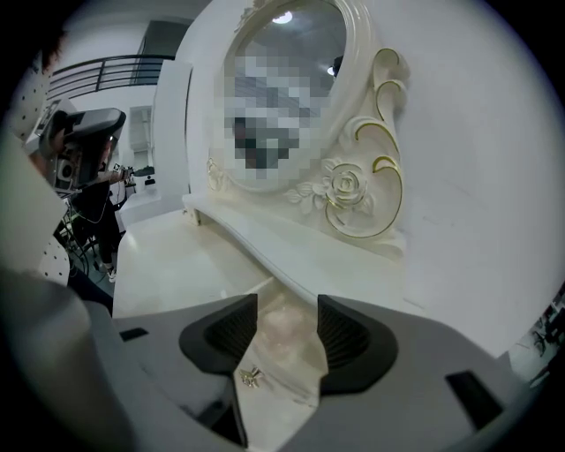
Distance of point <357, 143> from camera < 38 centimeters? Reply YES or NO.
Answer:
YES
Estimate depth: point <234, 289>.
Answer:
0.229 meters
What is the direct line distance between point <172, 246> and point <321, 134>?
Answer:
0.463 meters
